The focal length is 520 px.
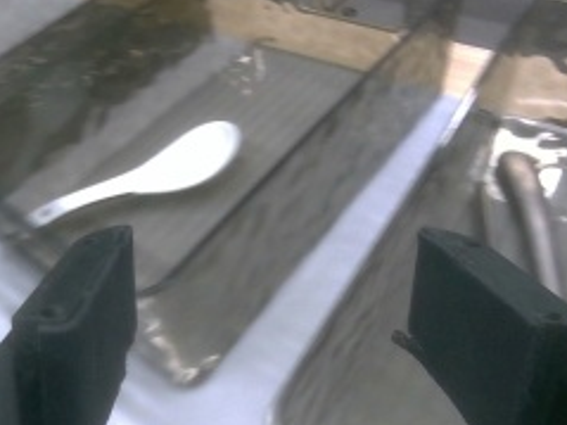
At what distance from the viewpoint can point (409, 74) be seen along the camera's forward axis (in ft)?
0.94

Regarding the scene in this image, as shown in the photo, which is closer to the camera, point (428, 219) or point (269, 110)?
point (428, 219)

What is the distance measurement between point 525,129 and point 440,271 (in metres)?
0.26

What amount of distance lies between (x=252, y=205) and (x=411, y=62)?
0.462ft

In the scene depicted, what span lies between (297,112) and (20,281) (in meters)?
0.20

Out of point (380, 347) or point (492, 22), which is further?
point (492, 22)

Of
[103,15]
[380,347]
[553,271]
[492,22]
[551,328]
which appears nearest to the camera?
[551,328]

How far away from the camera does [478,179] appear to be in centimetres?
28.9

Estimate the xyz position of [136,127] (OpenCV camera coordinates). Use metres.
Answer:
(-0.097, -0.056, 0.334)

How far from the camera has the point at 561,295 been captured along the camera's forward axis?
24.3 cm

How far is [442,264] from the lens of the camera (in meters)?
0.09

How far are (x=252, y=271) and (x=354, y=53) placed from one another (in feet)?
0.71

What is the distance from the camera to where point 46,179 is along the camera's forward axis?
11.27 inches

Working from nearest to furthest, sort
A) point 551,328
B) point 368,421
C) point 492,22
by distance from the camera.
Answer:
1. point 551,328
2. point 368,421
3. point 492,22

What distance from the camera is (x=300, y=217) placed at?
238 millimetres

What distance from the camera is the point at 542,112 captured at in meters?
0.32

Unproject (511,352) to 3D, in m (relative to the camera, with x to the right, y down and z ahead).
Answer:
(0.032, 0.020, 0.076)

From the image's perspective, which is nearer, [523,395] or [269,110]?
[523,395]

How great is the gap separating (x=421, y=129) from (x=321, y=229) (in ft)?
0.36

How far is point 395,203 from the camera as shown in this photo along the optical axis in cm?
28.8

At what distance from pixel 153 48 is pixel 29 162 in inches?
4.27

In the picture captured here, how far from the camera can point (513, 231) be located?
27.3 cm

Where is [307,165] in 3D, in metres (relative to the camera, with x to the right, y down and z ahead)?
(0.009, -0.020, 0.223)
